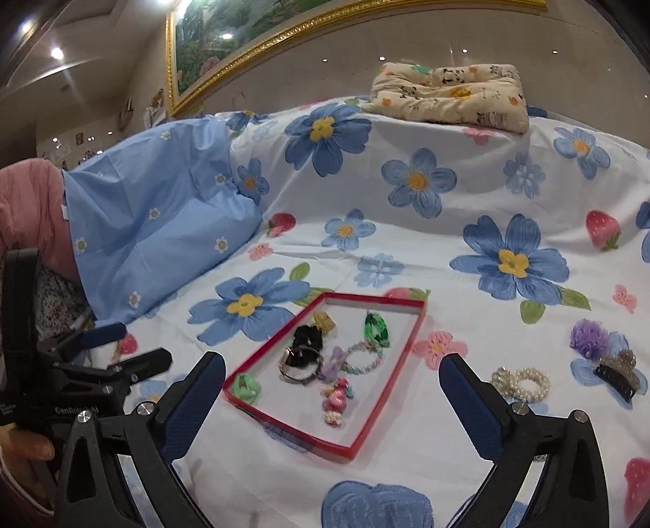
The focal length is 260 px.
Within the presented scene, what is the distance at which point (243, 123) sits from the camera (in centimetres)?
92.4

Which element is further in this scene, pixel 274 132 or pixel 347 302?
pixel 274 132

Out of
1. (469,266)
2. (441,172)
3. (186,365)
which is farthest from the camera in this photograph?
(441,172)

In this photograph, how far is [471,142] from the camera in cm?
48.6

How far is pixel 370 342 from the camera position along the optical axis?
1.240 ft

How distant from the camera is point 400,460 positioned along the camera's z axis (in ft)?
0.64

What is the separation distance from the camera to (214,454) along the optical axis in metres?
0.20

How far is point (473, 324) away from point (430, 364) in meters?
0.11

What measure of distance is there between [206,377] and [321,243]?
0.62 m

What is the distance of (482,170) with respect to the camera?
0.50m

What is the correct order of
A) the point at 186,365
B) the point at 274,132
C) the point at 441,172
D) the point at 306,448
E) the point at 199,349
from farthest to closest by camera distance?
1. the point at 274,132
2. the point at 441,172
3. the point at 199,349
4. the point at 186,365
5. the point at 306,448

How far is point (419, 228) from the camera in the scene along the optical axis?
1.971 feet

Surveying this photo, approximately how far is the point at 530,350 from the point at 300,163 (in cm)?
71.7

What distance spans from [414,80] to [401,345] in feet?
2.33

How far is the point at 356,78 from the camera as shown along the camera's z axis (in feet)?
2.40

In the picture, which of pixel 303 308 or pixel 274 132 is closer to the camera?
pixel 303 308

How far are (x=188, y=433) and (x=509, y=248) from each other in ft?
2.08

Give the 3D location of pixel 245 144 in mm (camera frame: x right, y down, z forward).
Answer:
(-292, -442, 837)

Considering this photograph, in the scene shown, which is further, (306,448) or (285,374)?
(285,374)

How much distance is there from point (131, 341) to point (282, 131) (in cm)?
72.3

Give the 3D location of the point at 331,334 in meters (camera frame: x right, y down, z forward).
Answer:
(0.010, 0.121, 0.429)

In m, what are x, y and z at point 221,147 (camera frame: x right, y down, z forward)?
(-0.405, -0.461, 0.876)

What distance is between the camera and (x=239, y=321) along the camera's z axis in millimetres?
502
